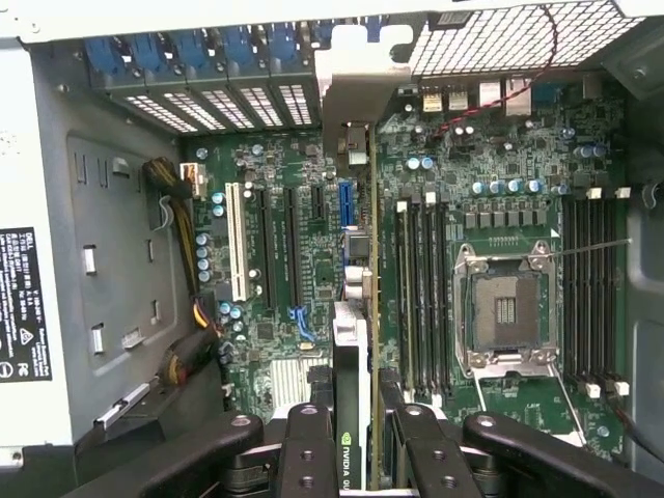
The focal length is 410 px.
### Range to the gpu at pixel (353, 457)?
Roughly 13.0 centimetres.

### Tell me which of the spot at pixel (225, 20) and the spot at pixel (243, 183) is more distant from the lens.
The spot at pixel (243, 183).

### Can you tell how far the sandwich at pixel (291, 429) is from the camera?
No sandwich in view.

